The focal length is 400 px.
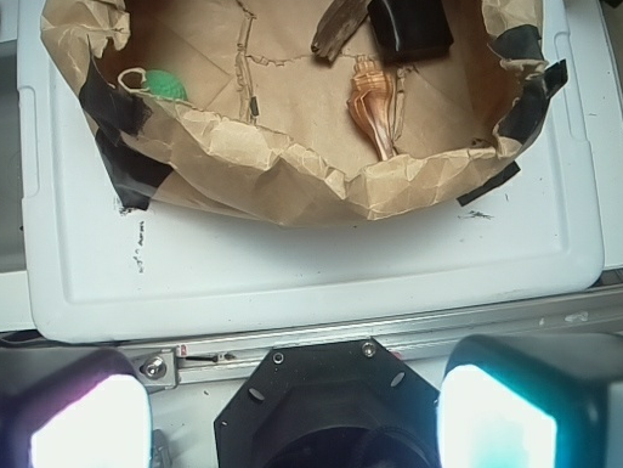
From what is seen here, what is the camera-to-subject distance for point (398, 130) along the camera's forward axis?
28.1 centimetres

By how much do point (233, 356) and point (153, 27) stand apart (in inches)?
9.61

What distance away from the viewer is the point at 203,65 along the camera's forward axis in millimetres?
278

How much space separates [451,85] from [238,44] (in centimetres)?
15.4

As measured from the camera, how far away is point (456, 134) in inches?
11.16

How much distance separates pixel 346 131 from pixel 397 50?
0.063 m

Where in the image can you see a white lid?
(311, 263)

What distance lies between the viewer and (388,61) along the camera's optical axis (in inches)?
11.04

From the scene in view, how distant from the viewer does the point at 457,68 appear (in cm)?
28.5

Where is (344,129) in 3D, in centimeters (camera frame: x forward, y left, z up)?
(28.3, -2.3, 7.3)

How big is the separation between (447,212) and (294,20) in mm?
177

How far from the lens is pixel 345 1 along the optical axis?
0.281m

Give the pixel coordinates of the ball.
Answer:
(165,84)

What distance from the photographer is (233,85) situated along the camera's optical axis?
27.9cm

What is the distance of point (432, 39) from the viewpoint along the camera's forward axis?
0.273 m

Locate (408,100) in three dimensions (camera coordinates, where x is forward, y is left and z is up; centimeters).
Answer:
(28.4, -6.8, 9.4)
